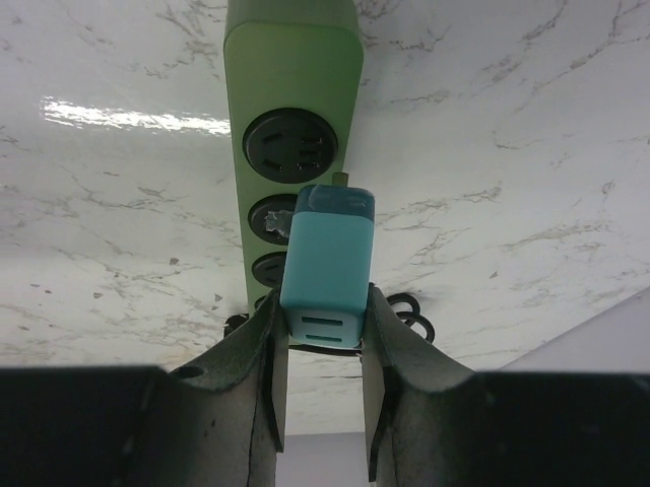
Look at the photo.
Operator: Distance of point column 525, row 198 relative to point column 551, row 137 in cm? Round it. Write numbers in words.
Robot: five centimetres
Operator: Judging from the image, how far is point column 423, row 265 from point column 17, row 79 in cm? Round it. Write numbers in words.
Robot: twenty-six centimetres
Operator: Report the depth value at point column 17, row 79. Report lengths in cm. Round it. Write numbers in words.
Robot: sixteen centimetres
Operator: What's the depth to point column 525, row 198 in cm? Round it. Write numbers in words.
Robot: twenty-four centimetres
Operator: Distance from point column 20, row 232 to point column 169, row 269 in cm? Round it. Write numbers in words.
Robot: nine centimetres
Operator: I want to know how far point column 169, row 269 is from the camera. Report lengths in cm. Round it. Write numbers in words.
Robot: twenty-eight centimetres
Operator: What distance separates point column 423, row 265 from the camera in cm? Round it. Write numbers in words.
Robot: thirty-one centimetres
